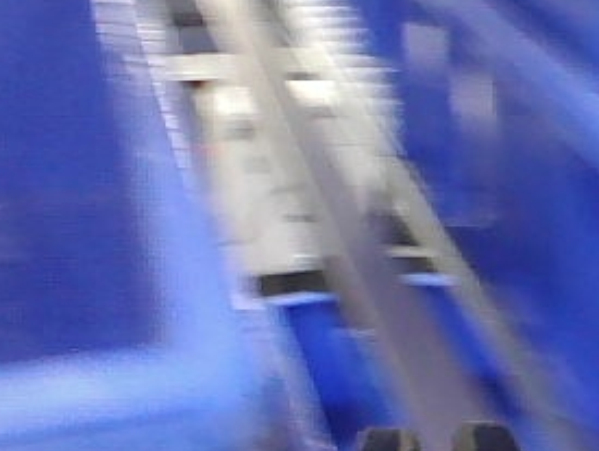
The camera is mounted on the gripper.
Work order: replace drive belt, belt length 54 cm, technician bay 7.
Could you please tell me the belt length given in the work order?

The belt length given is 54 cm.

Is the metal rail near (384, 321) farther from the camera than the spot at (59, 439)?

Yes.

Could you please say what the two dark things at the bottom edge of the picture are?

The tips of the gripper's fingers

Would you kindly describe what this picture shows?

A motion-blurred view of a long grey strip running between pale, machine-like parts, with large blue surfaces on both sides and two dark tips at the bottom edge.

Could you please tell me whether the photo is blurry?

Yes, it is blurry.

